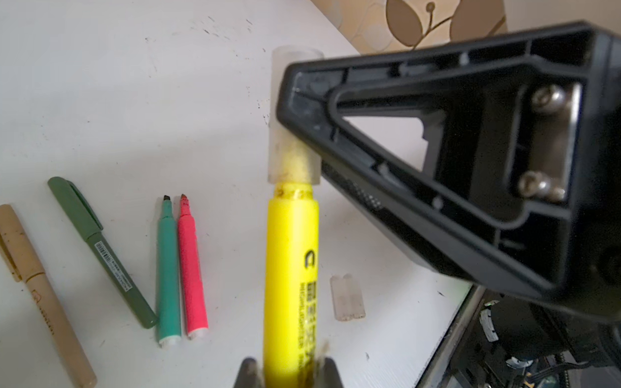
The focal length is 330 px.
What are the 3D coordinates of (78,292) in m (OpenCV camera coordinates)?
(-0.166, 0.066, 0.228)

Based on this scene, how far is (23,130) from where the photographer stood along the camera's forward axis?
0.267 meters

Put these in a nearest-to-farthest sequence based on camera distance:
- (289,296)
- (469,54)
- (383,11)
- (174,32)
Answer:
1. (289,296)
2. (469,54)
3. (174,32)
4. (383,11)

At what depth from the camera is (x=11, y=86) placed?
0.281 meters

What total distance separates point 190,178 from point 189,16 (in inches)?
10.89

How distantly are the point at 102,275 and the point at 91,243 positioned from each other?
0.081 feet

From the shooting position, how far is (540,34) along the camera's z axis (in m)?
0.103

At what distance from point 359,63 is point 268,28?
1.703 ft

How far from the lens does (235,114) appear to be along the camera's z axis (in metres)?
0.404

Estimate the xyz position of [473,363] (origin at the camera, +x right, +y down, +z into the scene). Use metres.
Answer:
(0.169, 0.166, 0.365)

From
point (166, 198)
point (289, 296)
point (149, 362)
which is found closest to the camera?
point (289, 296)

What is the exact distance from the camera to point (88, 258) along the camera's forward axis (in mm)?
242

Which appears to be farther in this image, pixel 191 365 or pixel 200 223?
pixel 200 223

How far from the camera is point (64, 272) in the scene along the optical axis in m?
0.229

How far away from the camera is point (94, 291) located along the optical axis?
0.233 meters

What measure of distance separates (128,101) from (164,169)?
3.49 inches

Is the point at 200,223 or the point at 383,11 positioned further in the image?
the point at 383,11

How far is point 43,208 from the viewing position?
0.801 ft

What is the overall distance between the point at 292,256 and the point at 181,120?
12.56 inches

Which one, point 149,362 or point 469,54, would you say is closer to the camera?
point 469,54

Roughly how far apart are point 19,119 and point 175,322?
8.47 inches

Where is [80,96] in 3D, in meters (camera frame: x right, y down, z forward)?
(-0.228, -0.091, 0.312)

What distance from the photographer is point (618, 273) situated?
0.093m
